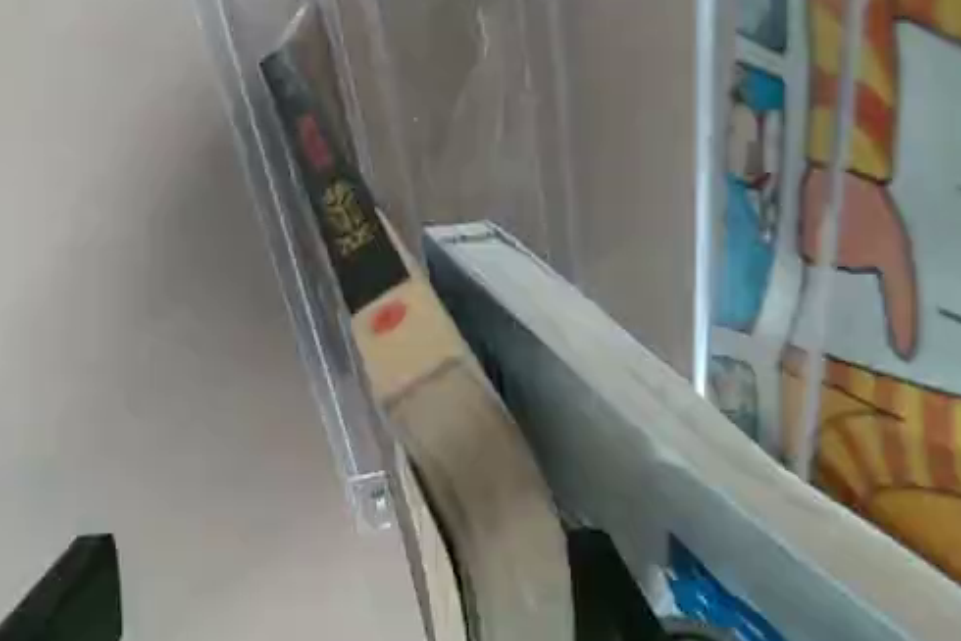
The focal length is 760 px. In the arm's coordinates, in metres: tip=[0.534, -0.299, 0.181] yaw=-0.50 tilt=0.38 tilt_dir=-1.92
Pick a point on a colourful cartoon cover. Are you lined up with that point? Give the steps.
Colourful cartoon cover: pixel (893, 383)
Spot straight below the gripper: (345, 205)
Error right in the picture ≈ 0.074 m
Error up in the picture ≈ 0.060 m (measured parallel to the ground, though from here the point appears below the landing spot)
Picture right, in the arm's axes = (cos(yaw), sin(yaw)) = (cos(-0.50), sin(-0.50)) = (0.878, -0.479)
Picture up, in the arm's axes = (-sin(yaw), cos(yaw)) = (0.479, 0.878)
Move = error right × picture right + error up × picture up = 0.074 × (0.878, -0.479) + 0.060 × (0.479, 0.878) = (0.094, 0.017) m
New position = tip + move = (0.534, -0.299) + (0.094, 0.017) = (0.628, -0.282) m
Length of the move = √(0.094² + 0.017²) = 0.096 m
Lined up (within 0.02 m)? 0.096 ≥ 0.02, so no
